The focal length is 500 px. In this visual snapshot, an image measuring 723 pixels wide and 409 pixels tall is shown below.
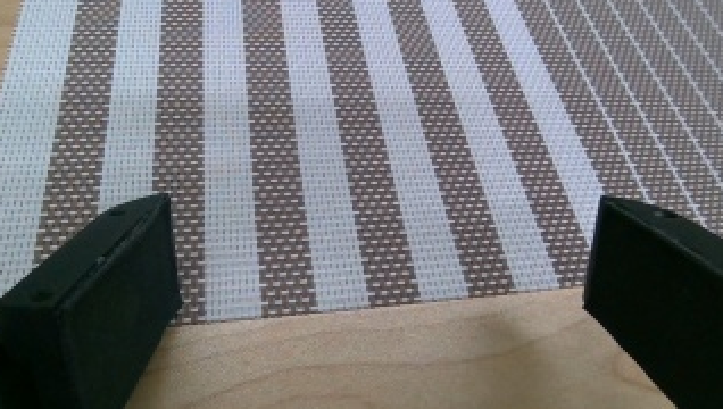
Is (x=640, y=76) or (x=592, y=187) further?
(x=640, y=76)

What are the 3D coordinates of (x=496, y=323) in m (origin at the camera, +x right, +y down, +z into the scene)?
(0.029, 0.026, 0.109)

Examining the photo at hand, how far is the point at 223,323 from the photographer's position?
0.098 meters

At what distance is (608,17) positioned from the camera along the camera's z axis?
171mm

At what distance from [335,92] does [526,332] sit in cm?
7.6

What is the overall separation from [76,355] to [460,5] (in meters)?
0.148

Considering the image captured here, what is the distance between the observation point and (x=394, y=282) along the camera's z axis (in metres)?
0.109

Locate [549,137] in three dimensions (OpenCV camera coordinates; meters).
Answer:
(0.052, -0.019, 0.139)

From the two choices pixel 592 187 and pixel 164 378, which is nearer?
pixel 164 378

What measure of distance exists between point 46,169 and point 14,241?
0.018 metres

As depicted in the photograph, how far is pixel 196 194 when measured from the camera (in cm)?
11.1

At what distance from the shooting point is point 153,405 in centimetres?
8.9

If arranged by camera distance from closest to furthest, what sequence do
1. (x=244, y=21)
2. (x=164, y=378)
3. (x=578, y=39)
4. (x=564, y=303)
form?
(x=164, y=378)
(x=564, y=303)
(x=244, y=21)
(x=578, y=39)

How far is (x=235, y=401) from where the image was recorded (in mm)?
92

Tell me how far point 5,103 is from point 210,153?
0.167 ft

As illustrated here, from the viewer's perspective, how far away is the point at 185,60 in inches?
5.11

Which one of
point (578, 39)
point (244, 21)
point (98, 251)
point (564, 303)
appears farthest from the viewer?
point (578, 39)

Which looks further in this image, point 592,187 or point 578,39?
point 578,39

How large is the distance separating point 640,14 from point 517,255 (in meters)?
0.115

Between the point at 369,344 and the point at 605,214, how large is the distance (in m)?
0.051

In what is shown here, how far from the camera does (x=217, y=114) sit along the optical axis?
0.403 feet

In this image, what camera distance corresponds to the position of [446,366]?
10.2 cm

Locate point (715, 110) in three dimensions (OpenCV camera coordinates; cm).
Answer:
(10.9, -2.9, 15.6)
